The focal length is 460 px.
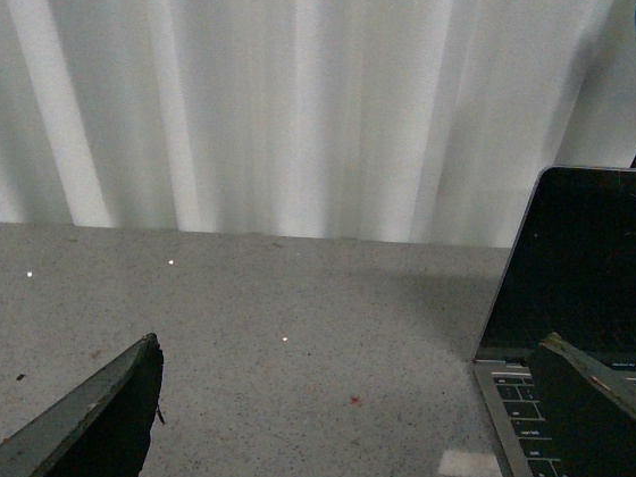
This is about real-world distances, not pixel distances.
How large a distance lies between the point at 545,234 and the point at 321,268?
286 millimetres

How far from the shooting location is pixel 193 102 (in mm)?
553

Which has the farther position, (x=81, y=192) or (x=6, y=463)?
(x=81, y=192)

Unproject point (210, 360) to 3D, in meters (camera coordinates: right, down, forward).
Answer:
(-0.102, 0.116, 0.425)

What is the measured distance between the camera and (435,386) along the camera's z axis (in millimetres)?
413

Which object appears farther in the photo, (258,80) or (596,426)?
(258,80)

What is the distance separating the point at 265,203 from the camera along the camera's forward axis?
2.101ft

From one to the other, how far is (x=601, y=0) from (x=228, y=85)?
16.25 inches

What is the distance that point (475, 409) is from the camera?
0.39m

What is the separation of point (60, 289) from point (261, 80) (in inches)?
13.44

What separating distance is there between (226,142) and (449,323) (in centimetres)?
35.7

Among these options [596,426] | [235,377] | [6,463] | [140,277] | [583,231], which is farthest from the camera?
[140,277]

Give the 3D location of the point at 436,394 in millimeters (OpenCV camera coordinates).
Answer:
(107, 141, 405)

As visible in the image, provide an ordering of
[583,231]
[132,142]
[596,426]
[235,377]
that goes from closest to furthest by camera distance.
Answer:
[596,426]
[583,231]
[235,377]
[132,142]

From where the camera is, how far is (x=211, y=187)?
0.62 m

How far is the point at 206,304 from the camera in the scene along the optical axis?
0.50m

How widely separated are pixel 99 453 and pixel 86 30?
0.58 meters

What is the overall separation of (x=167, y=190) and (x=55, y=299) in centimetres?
21.5

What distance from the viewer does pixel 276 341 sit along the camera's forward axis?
1.488 feet

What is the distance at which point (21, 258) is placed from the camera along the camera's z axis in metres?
0.56

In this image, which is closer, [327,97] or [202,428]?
[202,428]

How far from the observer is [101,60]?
545 millimetres

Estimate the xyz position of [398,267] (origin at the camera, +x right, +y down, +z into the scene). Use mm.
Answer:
(103, 38, 588)
